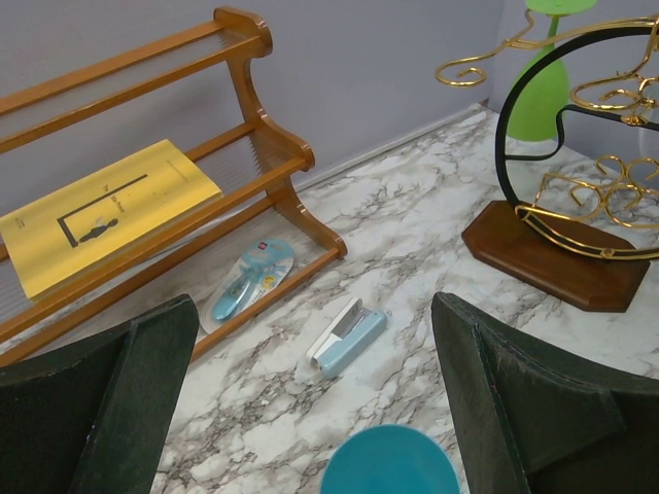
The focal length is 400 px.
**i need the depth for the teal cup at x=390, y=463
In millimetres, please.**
~274 millimetres

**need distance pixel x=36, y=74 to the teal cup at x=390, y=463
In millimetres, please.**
~535 millimetres

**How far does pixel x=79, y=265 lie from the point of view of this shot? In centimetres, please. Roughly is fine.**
~40 centimetres

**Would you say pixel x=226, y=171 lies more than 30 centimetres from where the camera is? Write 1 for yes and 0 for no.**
1

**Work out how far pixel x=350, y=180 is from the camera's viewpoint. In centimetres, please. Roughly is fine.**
~71 centimetres

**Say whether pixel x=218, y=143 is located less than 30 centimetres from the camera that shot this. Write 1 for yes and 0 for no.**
0

